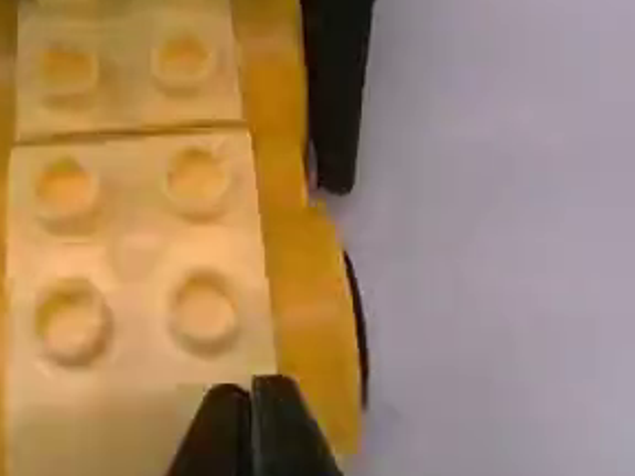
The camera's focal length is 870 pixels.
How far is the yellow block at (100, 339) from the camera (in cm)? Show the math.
True size ≈ 3.2 cm
Edges: (7, 345), (271, 330)
Size in the image = √((271 - 7)² + (345 - 330)²) = 264 px
Depth = focal length · true size / size in the image = 870 · 3.2 / 264 = 10.5 cm
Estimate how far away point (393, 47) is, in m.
0.176
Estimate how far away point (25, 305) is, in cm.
10.7
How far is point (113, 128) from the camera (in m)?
0.120
